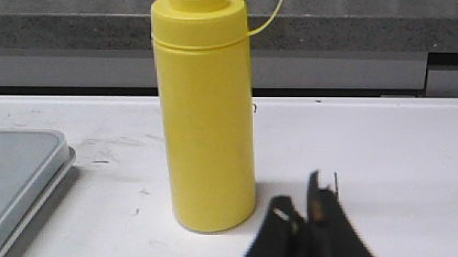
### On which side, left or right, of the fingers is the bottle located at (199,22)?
I'd say left.

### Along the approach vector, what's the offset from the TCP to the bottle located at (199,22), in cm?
Estimated 22.3cm.

